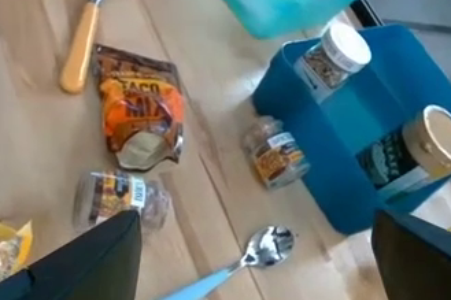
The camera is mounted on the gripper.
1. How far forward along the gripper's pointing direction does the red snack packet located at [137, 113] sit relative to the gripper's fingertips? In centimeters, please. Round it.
24
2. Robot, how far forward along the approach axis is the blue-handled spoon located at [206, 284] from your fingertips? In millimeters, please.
169
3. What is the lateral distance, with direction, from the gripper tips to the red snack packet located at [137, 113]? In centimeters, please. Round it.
left by 8
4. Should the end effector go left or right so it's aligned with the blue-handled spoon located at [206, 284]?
left
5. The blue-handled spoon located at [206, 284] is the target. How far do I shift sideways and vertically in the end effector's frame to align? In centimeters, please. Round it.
left by 2 and down by 14
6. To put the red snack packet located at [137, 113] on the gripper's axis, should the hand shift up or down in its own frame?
down
